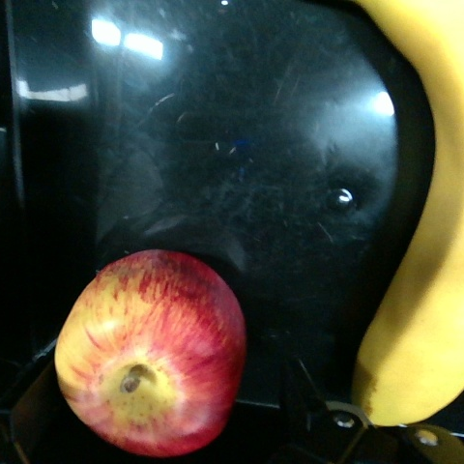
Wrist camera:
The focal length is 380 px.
In a copy of this image mirrored left-to-right, is the apple to the right or left of the banana? -> right
The banana never gets reached by a sideways scan starting at the image centre if the scan goes which way, left or right? -> left
